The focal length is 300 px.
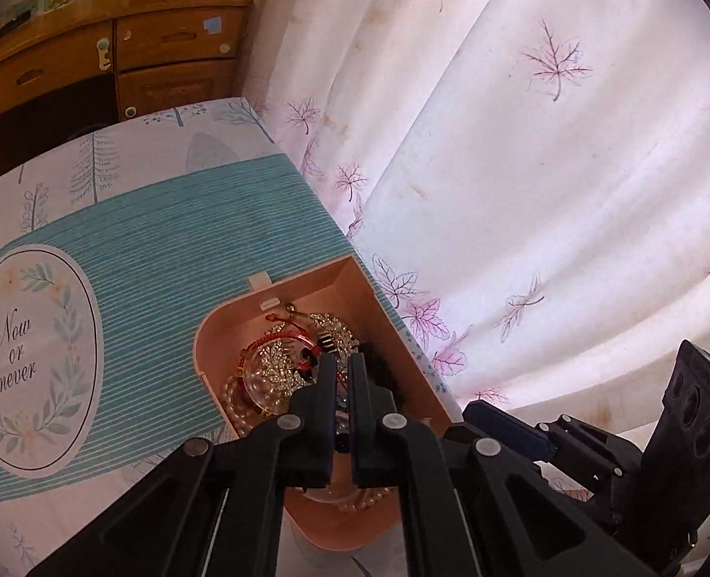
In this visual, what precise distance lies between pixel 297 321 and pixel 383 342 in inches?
2.74

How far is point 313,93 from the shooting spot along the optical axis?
50.8 centimetres

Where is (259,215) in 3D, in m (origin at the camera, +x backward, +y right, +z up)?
(-0.270, -0.090, 0.068)

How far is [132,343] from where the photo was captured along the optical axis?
17.8cm

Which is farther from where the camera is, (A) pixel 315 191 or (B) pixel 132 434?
(A) pixel 315 191

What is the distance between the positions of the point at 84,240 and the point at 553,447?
378 mm

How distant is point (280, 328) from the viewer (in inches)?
8.91

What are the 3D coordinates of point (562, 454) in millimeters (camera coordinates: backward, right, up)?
(-119, 115, -92)

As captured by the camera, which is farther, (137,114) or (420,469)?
(137,114)

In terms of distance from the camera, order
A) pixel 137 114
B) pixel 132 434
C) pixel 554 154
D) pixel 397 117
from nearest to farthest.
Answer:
1. pixel 132 434
2. pixel 554 154
3. pixel 397 117
4. pixel 137 114

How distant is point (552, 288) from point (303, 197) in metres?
0.27

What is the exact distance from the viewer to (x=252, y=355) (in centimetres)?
19.8

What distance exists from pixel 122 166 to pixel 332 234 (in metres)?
0.24

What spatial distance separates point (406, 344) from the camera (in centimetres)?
21.0

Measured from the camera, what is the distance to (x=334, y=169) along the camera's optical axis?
1.610 feet

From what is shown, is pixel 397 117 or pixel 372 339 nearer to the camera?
pixel 372 339

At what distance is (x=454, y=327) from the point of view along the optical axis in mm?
437

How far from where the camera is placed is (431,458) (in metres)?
0.07

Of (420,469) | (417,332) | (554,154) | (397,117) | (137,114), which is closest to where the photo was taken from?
(420,469)

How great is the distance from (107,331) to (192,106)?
12.03 inches

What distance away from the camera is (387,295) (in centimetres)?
47.4

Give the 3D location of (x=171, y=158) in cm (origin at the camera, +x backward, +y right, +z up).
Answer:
(-25.9, -19.6, 13.9)

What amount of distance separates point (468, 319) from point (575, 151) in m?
0.27
